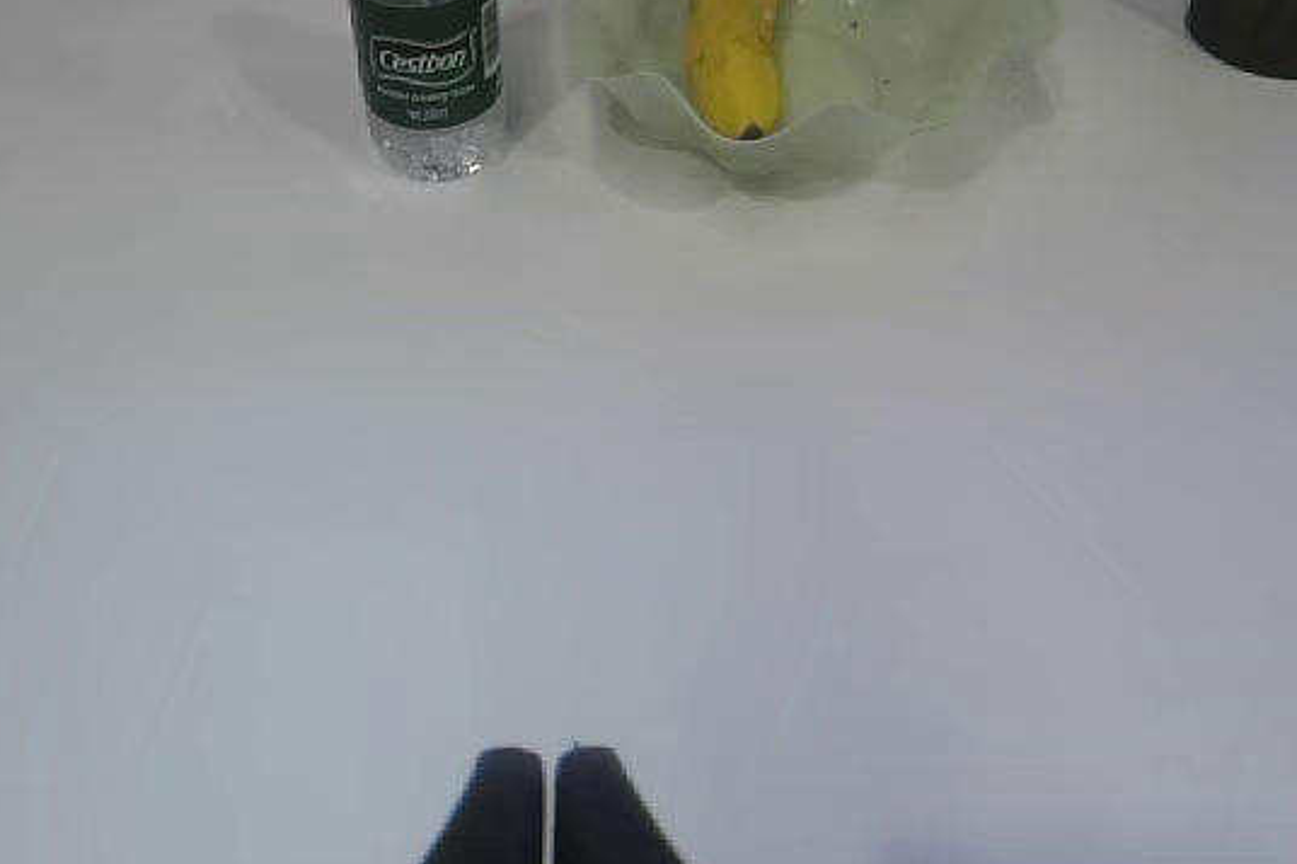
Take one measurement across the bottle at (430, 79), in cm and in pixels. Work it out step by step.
True span ≈ 5.8 cm
Opposite edges: (361, 83), (502, 75)
Span in pixels = √((502 − 361)² + (83 − 75)²) = 141 px
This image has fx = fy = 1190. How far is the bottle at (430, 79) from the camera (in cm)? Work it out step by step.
Distance from the camera = focal length × true span ÷ span in pixels = 1190 × 5.8 ÷ 141 = 49.0 cm
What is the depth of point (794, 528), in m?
0.40
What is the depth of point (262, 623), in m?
0.39
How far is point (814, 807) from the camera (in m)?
0.34
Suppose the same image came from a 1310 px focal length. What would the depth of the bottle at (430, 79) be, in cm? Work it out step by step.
Distance from the camera = focal length × true span ÷ span in pixels = 1310 × 5.8 ÷ 141 = 53.9 cm
